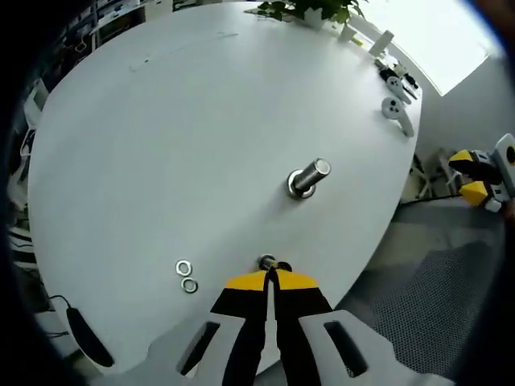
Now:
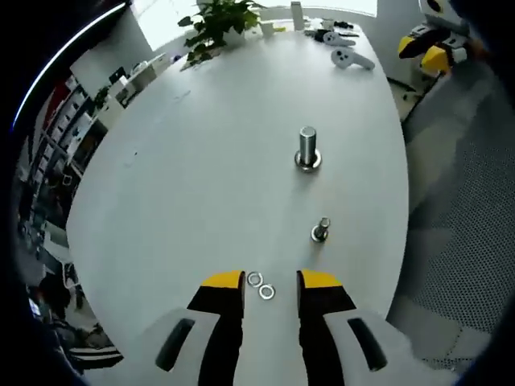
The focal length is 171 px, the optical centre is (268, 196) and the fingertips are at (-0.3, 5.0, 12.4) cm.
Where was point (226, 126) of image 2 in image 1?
[246, 93]
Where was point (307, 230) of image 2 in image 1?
[256, 252]
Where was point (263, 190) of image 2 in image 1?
[239, 186]
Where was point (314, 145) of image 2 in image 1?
[317, 180]
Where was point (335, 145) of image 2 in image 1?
[332, 187]
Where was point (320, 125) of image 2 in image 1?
[332, 156]
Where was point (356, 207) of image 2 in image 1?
[314, 256]
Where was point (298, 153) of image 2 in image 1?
[294, 173]
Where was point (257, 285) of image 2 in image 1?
[184, 274]
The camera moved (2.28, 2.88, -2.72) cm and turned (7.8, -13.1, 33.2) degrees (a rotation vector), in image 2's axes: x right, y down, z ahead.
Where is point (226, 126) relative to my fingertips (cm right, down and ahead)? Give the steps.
Same point in image 1: (246, 93)
Lens distortion: too large to triangulate
Estimated depth: about 30.2 cm
Right of the camera: about -8.1 cm
Down from the camera: about -13.4 cm
Offset = (right, down, depth) - fingertips = (-8.1, -13.4, 30.2) - (-0.3, 5.0, 12.4) = (-7.8, -18.4, 17.8) cm
Between the fingers? no
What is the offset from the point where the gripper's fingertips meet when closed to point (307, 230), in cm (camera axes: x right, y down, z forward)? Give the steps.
Same point in image 1: (256, 252)
Lens distortion: small
Corrected for the turn = (256, 252) rotated by (-7.8, 13.1, -33.2) degrees = (337, 266)
Parallax in y = 266 - 230 = 36 px
Pixels from centre = 266 - 196 = 70 px
Depth = (focal length * move down - pixels from centre * move ahead) / parallax = (171 * 2.88 - 70 * (-2.72)) / 36 = (492.48 - (-190.4)) / 36 = 682.88 / 36 = 19.0 cm
Right of the camera: about 4.5 cm
Down from the camera: about 3.9 cm
Offset = (right, down, depth) - fingertips = (4.5, 3.9, 19.0) - (-0.3, 5.0, 12.4) = (4.8, -1.1, 6.6) cm
Between the fingers? no
